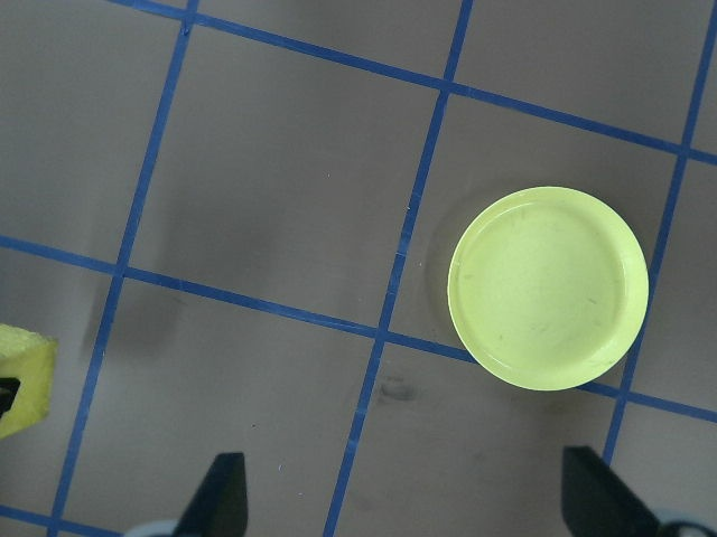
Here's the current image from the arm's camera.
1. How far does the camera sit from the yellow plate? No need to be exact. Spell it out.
Forty-eight centimetres.
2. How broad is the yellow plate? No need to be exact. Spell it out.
Eighteen centimetres.
